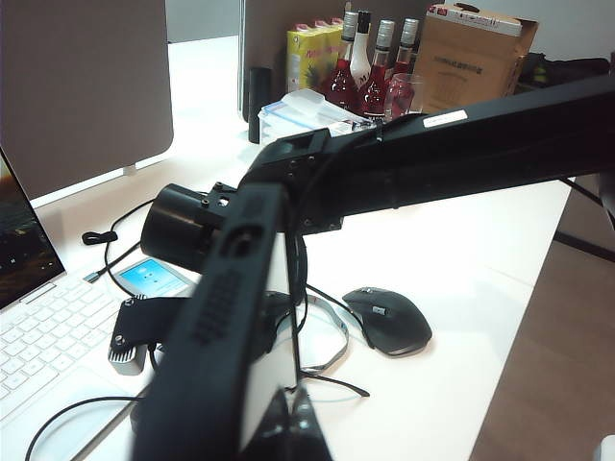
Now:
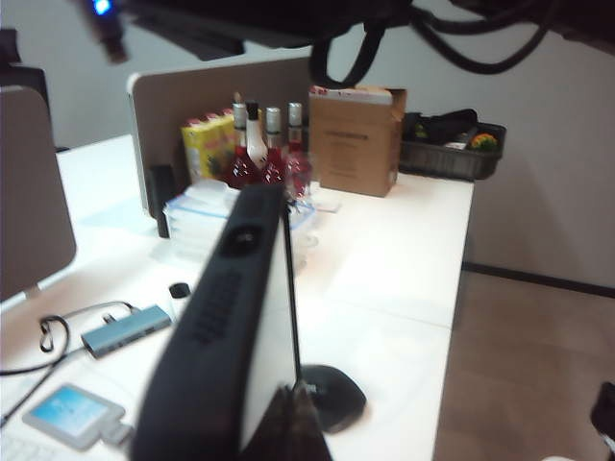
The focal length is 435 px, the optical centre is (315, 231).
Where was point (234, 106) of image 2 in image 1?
[347, 13]
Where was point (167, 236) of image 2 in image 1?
[257, 141]
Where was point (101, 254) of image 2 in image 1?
[194, 148]
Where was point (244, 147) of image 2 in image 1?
[347, 61]
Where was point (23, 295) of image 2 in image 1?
[122, 171]
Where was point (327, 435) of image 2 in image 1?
[386, 357]
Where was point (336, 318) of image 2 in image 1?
[412, 252]
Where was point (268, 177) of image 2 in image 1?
[366, 96]
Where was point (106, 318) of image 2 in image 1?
hidden
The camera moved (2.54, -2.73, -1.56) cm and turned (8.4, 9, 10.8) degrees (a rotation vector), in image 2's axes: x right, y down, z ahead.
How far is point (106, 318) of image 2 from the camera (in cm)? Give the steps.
Match in image 1: hidden, so can't triangulate
Depth by eye ≈ 71.2 cm
